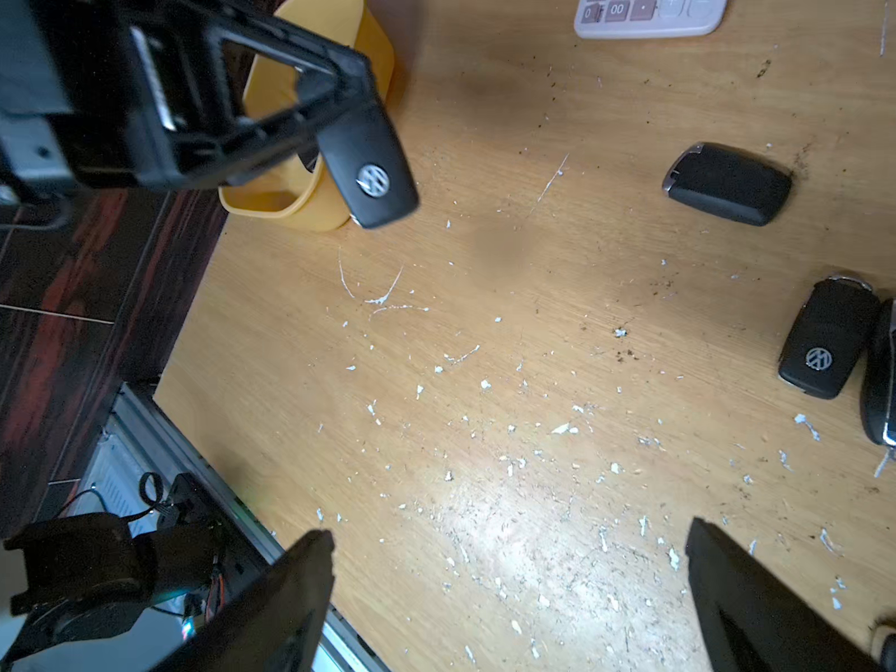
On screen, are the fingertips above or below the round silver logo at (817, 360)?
below
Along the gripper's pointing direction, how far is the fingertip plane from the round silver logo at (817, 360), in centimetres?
12.6 cm
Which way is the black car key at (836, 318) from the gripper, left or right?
right
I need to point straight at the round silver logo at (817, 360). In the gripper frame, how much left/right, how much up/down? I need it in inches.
7.1 in to the right, 0.9 in down
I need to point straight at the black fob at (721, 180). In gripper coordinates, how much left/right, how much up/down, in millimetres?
146 mm to the right, 60 mm up
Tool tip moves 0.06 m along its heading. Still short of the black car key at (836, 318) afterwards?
yes
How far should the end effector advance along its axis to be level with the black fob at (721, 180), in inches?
8.2 in
